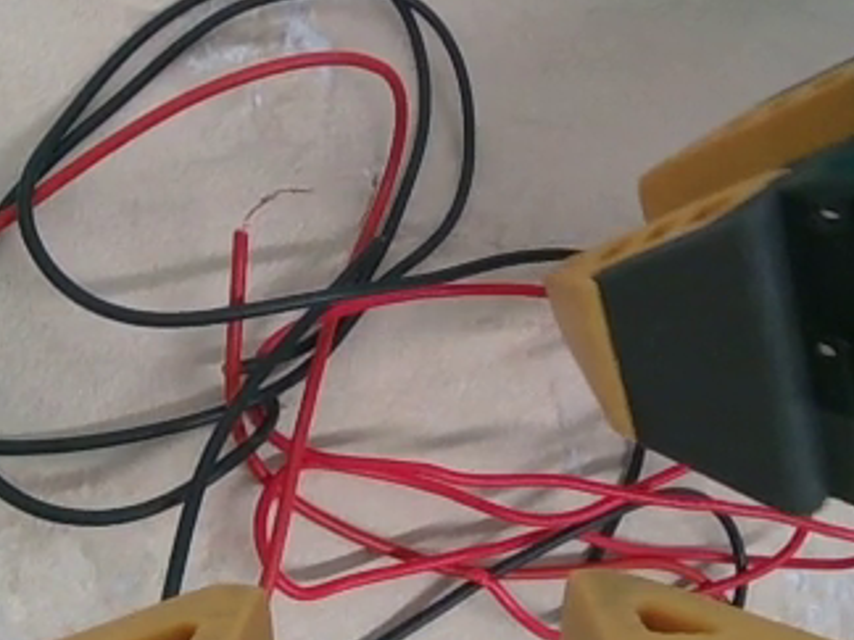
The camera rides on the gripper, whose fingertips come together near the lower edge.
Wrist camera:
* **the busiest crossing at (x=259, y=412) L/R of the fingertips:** Left.
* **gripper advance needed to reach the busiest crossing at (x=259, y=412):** 12.6 centimeters.
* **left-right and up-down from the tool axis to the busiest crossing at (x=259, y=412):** Left: 3.4 centimeters, then down: 6.6 centimeters.
